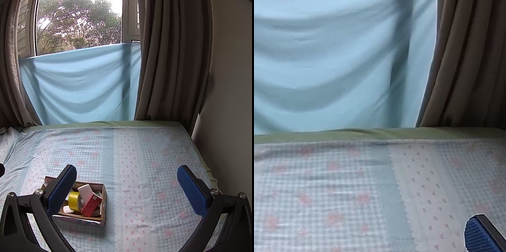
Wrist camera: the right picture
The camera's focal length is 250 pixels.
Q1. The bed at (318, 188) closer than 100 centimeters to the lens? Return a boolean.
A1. True

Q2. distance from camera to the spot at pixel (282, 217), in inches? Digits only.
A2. 25.2

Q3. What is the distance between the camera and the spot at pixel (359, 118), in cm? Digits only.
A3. 124.6

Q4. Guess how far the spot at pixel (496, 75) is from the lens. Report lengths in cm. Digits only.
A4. 101.6

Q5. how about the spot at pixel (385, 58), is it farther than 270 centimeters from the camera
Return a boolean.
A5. False

